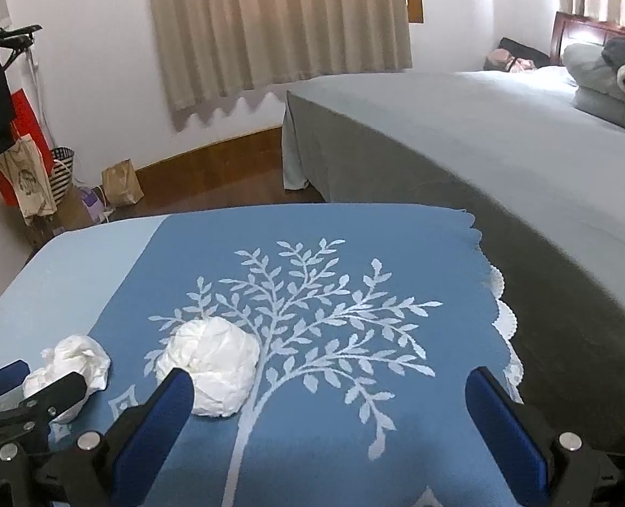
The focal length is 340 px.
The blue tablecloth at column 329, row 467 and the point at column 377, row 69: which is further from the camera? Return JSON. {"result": "point at column 377, row 69"}
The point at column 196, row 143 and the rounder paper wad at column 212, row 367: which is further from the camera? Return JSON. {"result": "point at column 196, row 143"}
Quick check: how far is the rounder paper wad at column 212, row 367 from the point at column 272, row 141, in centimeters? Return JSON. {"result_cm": 198.1}
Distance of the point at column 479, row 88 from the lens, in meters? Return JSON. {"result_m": 1.068}
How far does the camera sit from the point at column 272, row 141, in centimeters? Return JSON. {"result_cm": 197.7}
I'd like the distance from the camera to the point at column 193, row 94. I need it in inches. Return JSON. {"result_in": 65.2}
